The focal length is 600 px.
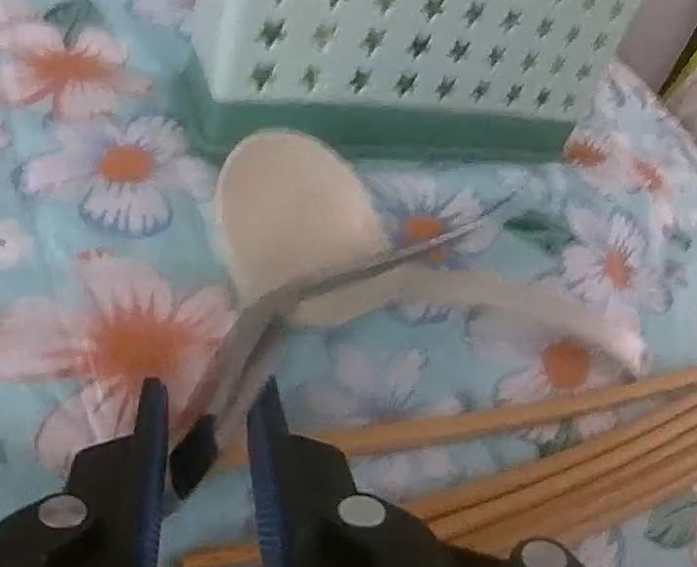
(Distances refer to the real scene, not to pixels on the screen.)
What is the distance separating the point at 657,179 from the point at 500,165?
0.422 ft

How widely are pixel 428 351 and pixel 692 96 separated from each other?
140.5 cm

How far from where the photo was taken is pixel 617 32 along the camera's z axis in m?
0.224

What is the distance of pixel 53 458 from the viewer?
112 millimetres

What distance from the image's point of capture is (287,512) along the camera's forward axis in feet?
0.265

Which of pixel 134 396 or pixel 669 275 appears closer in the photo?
pixel 134 396

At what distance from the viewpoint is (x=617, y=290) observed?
8.57 inches

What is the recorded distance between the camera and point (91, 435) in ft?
0.391

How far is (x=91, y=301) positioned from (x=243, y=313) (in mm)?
39

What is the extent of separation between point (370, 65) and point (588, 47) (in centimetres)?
10.3

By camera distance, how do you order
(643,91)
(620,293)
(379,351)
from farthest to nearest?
(643,91), (620,293), (379,351)

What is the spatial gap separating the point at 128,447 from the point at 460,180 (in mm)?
167

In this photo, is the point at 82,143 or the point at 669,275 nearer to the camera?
the point at 82,143

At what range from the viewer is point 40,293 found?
134mm

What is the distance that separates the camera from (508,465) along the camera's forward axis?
6.26 inches

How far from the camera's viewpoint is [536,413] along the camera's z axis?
17.1 cm

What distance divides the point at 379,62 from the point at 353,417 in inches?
4.60

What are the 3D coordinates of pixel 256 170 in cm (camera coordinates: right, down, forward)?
(-2.5, -3.1, 16.0)

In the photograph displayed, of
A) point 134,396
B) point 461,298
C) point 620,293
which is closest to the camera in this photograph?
point 134,396

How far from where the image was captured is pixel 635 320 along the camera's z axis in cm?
21.3

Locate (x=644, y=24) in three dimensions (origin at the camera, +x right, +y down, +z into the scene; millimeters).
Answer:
(1105, -862, 1795)

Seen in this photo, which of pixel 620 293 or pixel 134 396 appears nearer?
pixel 134 396

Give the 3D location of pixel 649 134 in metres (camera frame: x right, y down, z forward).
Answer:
(0.199, -0.089, 0.342)
